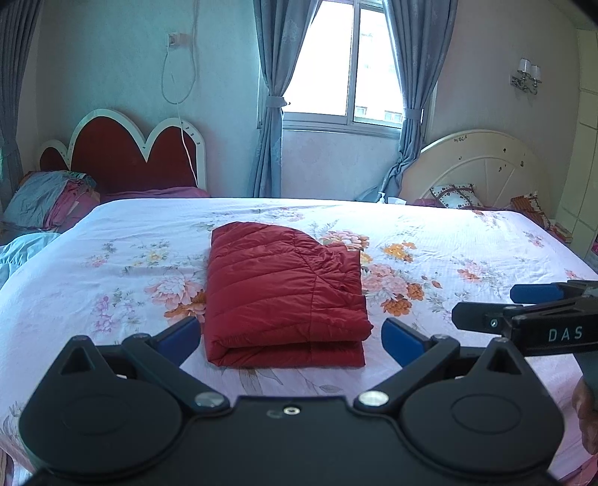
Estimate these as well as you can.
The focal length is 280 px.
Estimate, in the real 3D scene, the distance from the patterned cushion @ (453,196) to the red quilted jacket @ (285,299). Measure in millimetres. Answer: 1687mm
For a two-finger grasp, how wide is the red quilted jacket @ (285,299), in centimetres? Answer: 22.9cm
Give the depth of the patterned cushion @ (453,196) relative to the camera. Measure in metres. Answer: 1.581m
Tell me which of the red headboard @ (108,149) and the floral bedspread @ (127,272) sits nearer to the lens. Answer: the floral bedspread
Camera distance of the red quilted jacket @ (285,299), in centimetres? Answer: 36.8cm
